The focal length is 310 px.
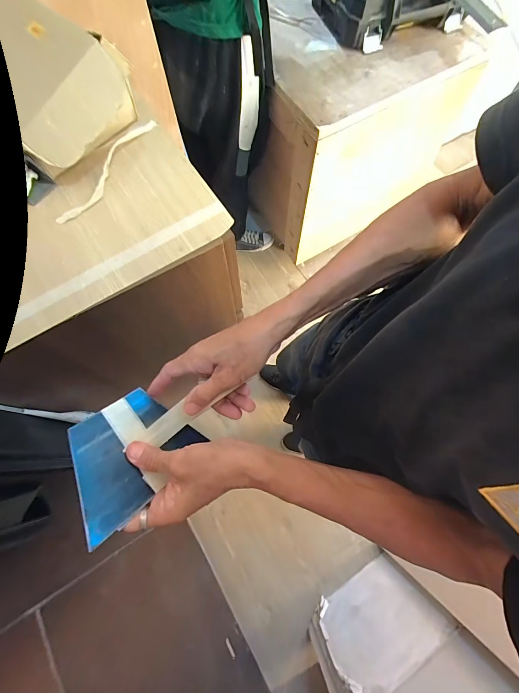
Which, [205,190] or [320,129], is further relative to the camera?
[320,129]

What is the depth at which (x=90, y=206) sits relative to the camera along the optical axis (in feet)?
1.730

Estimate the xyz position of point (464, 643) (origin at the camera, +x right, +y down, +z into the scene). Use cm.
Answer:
(50.9, 73.6, 77.3)

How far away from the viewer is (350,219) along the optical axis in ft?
4.825

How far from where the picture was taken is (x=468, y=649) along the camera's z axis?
76.0 cm

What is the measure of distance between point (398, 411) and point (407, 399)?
1.9cm

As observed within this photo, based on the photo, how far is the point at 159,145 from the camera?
22.42 inches

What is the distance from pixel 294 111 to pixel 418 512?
996mm

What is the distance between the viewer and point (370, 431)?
12.93 inches

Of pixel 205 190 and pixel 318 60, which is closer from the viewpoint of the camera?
pixel 205 190

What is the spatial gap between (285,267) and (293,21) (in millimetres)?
859

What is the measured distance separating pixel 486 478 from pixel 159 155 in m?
0.648

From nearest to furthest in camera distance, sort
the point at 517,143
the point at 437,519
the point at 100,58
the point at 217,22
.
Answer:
the point at 517,143 → the point at 437,519 → the point at 100,58 → the point at 217,22

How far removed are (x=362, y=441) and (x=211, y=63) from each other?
94.8 cm

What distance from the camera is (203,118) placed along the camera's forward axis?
0.934 m

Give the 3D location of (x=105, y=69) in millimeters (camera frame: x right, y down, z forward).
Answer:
(-240, -430, 485)

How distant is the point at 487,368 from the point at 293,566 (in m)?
1.392

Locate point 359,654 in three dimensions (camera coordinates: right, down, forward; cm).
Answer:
(28.7, 87.8, 89.0)

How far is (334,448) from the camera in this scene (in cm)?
38.8

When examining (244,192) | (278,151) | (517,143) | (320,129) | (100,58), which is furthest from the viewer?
(244,192)

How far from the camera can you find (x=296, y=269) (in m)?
1.568

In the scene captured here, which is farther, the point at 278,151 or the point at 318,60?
the point at 278,151

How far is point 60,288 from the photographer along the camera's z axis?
476mm
